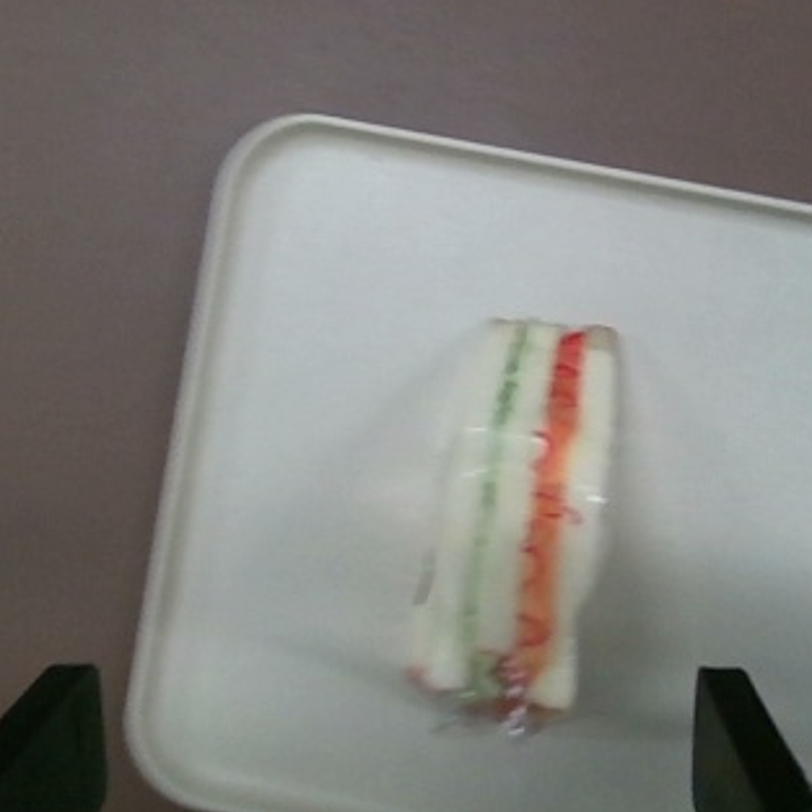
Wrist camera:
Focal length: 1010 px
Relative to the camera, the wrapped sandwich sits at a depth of thirty centimetres.
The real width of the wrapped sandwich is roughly five centimetres.
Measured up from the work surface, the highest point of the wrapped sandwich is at ten centimetres.
